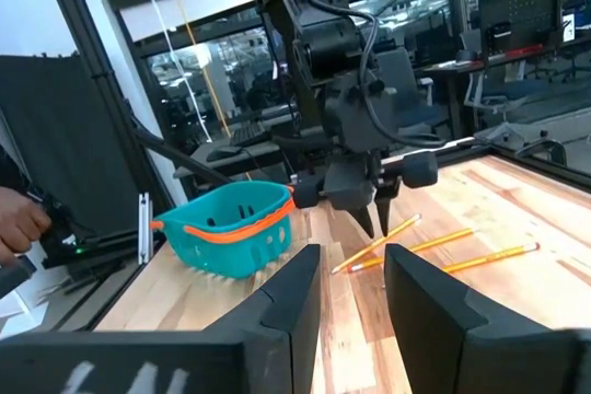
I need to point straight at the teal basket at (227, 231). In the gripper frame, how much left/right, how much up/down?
Move 5.4 inches to the left and 5.9 inches down.

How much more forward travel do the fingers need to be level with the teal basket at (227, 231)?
The teal basket at (227, 231) is 12.8 inches ahead.

